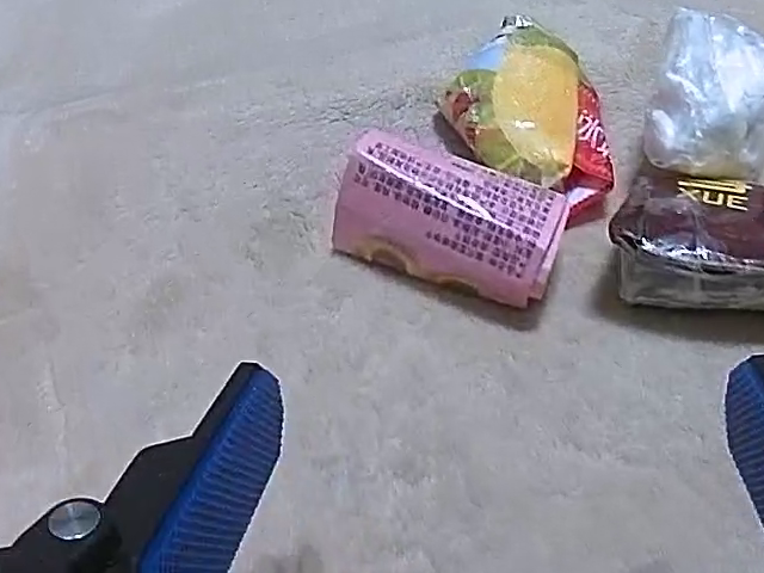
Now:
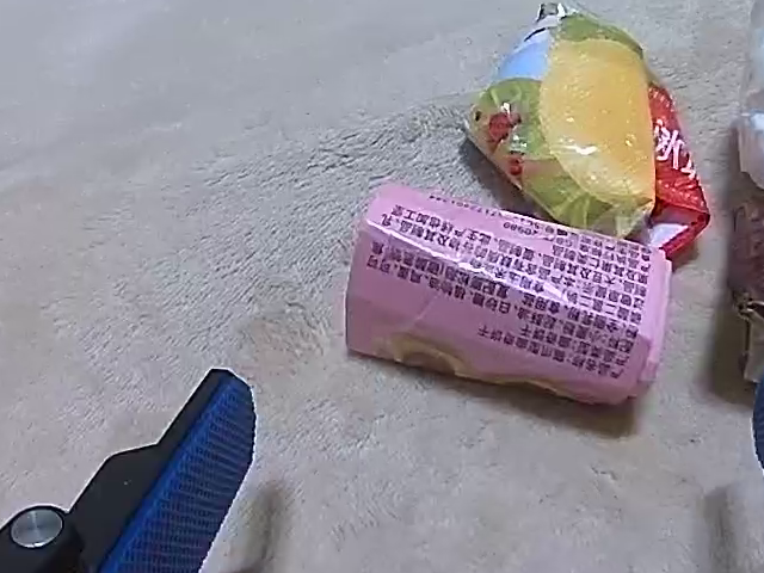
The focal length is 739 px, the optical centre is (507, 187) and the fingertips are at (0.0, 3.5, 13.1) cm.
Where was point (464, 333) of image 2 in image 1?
[416, 235]
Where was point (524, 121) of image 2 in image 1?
[481, 100]
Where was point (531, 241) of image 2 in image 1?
[469, 176]
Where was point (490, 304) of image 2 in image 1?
[435, 214]
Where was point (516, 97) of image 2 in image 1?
[477, 82]
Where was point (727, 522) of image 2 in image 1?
[593, 401]
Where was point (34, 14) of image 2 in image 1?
out of view
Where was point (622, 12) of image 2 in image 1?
[574, 31]
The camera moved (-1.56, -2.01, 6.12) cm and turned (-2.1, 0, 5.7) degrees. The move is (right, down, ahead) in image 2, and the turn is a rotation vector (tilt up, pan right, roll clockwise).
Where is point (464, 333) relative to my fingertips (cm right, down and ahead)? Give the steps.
In image 1: (416, 235)
Lens distortion: small
Without the rotation = (416, 235) rotated by (2.1, 0, -5.7) degrees = (420, 217)
Shift in y = 217 - 333 = -116 px
Pixels from centre = 217 - 187 = 30 px
Depth = (focal length · move down - pixels from centre · move ahead) / shift = (739 · (-2.01) - 30 · 6.12) / (-116) = (-1485.39 - 183.6) / (-116) = -1668.99 / (-116) = 14.4 cm
Right of the camera = (x - centre x) · depth / focal length = (464 - 507) · 14.4 / 739 = -0.8 cm
Down from the camera = (y - centre y) · depth / focal length = (333 - 187) · 14.4 / 739 = 2.8 cm
Offset = (right, down, depth) - fingertips = (-0.8, 2.8, 14.4) - (0.0, 3.5, 13.1) = (-0.8, -0.7, 1.3) cm
If I closed now, would that point be between the fingertips? maybe
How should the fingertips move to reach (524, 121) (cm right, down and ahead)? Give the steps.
In image 1: (481, 100)
Lens distortion: small
Without the rotation = (481, 100) rotated by (2.1, 0, -5.7) degrees = (471, 75)
Shift in x = 471 - 524 = -53 px
Pixels from centre = 471 - 507 = -36 px
Depth = (focal length · move right - pixels from centre · move ahead) / shift = (739 · (-1.56) - (-36) · 6.12) / (-53) = (-1152.84 - (-220.32)) / (-53) = -932.52 / (-53) = 17.6 cm
Right of the camera = (x - centre x) · depth / focal length = (524 - 507) · 17.6 / 739 = 0.4 cm
Down from the camera = (y - centre y) · depth / focal length = (121 - 187) · 17.6 / 739 = -1.6 cm
Offset = (right, down, depth) - fingertips = (0.4, -1.6, 17.6) - (0.0, 3.5, 13.1) = (0.4, -5.1, 4.5) cm
If I closed now, would that point be between the fingertips? no
